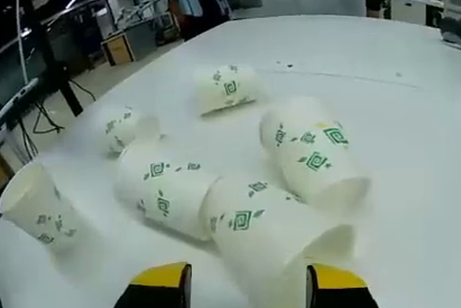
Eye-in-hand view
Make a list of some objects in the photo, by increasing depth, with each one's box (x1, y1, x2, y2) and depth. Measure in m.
- white paper cup: [259, 98, 369, 212]; 0.159 m
- white paper cup: [116, 142, 218, 241]; 0.161 m
- white paper cup: [91, 103, 160, 155]; 0.270 m
- white paper cup: [195, 65, 261, 115]; 0.302 m

